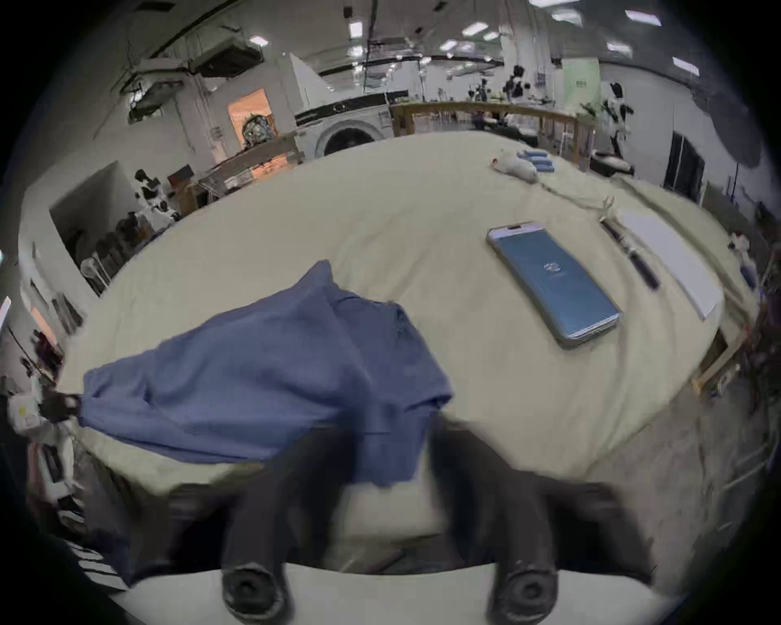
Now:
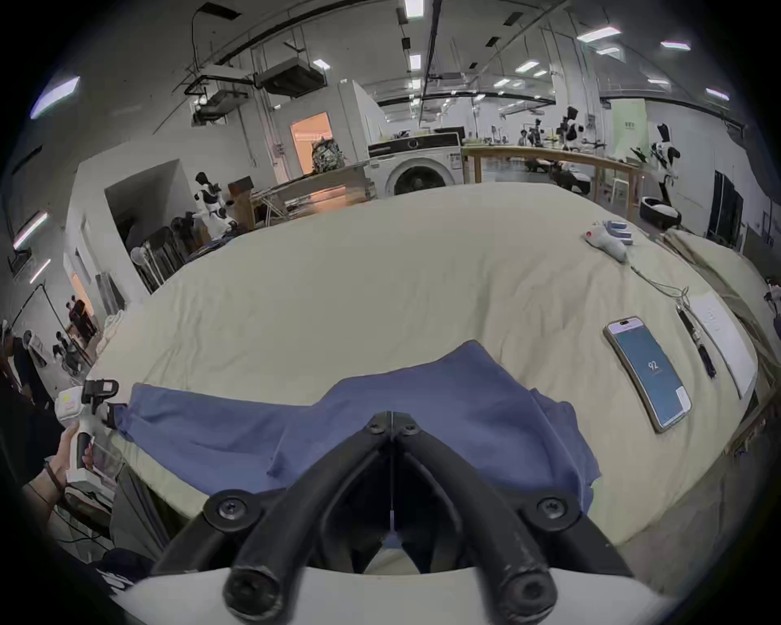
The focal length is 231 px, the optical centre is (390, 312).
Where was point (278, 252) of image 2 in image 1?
[202, 229]
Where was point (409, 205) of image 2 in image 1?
[326, 164]
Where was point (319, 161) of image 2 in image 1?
[249, 137]
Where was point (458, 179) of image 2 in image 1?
[388, 137]
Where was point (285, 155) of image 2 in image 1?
[224, 137]
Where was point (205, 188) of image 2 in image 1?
[145, 184]
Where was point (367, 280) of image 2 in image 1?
[263, 234]
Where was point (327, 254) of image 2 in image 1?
[239, 221]
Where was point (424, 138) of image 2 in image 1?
[350, 100]
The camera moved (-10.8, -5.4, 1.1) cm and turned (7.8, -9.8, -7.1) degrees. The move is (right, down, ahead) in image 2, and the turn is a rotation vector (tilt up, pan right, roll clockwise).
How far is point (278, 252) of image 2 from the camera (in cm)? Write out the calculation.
Same point in image 1: (202, 229)
Lens distortion: too large to triangulate
Depth by eye ≈ 65.2 cm
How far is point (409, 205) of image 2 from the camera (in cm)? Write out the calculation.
Same point in image 1: (326, 164)
Lens distortion: too large to triangulate
Depth by eye ≈ 77.4 cm
